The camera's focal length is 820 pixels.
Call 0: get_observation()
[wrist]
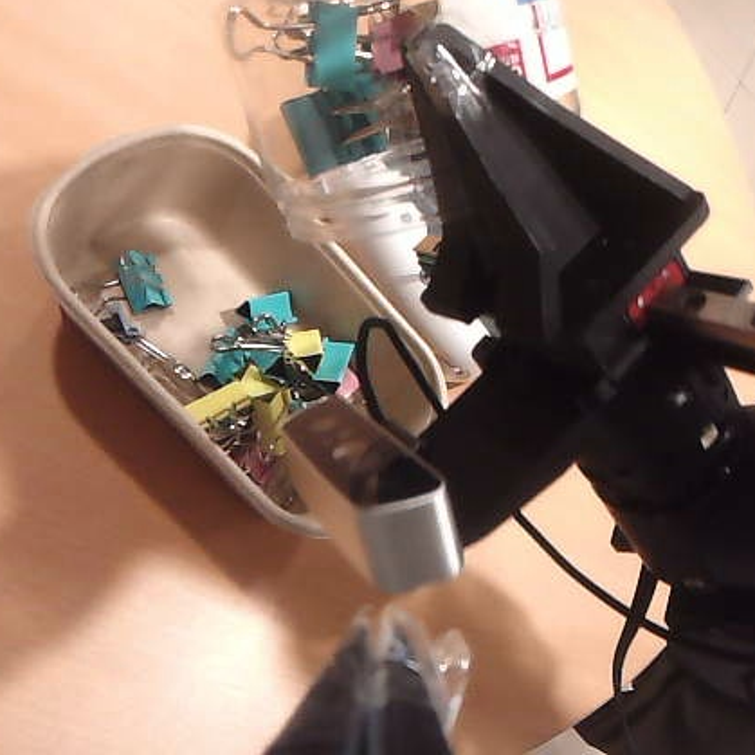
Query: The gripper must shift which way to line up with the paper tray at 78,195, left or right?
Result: left
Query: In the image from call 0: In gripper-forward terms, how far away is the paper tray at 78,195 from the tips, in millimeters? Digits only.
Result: 244
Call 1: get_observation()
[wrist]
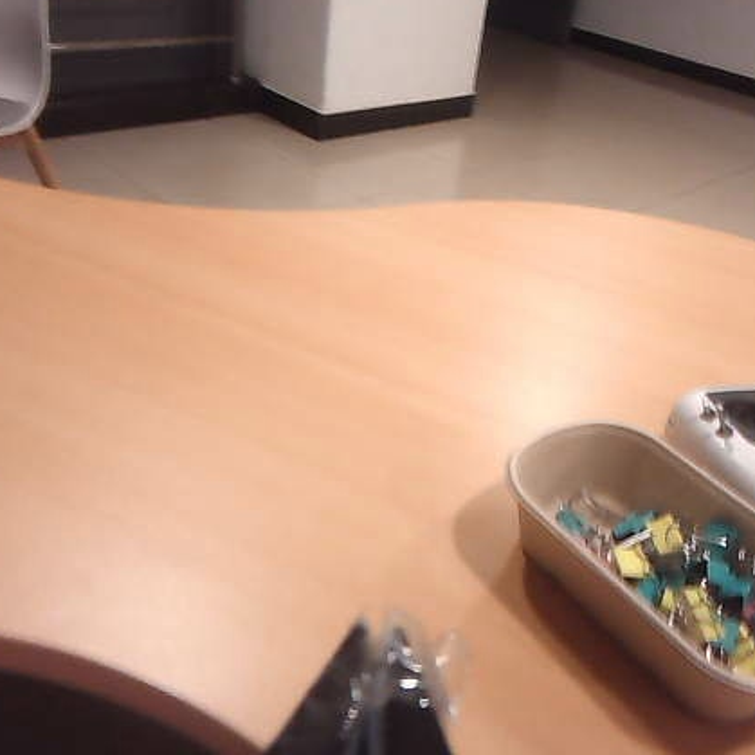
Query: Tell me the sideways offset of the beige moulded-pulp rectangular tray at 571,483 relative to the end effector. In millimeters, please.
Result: right by 79
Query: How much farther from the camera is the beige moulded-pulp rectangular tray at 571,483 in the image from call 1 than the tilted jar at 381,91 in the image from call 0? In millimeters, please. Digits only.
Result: 286
